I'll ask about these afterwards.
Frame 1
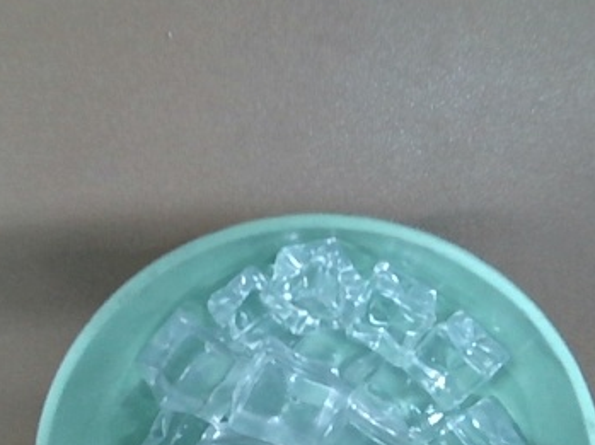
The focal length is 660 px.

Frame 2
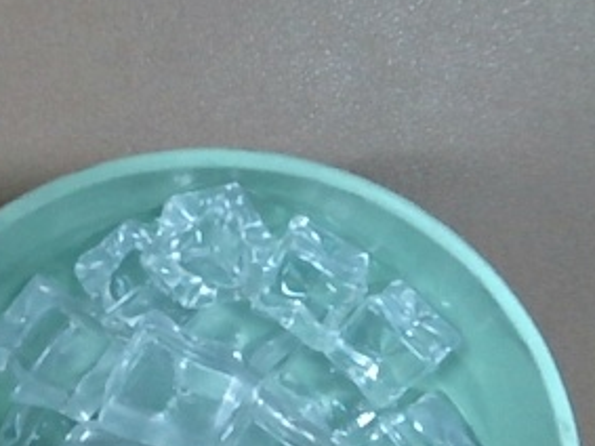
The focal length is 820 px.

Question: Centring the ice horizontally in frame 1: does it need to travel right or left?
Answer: Left

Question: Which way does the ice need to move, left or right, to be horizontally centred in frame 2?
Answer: Left

